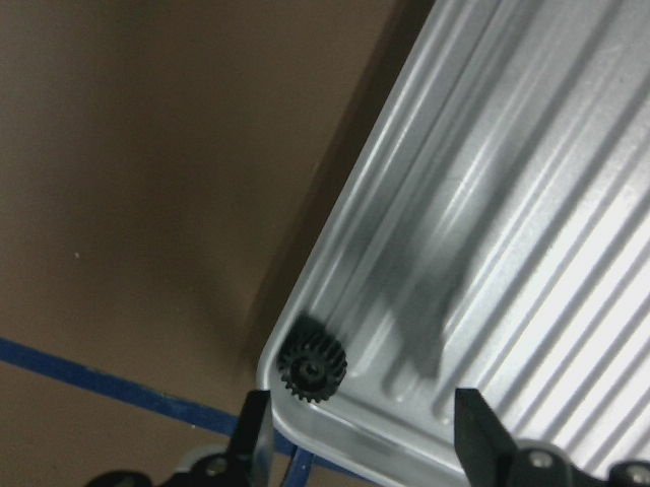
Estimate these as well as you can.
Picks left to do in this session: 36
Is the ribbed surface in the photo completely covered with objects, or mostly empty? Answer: Mostly empty
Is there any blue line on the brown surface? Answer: Yes
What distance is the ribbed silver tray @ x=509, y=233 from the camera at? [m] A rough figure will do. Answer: 0.15 metres.
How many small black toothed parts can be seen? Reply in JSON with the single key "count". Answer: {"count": 1}
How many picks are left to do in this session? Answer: 36 picks
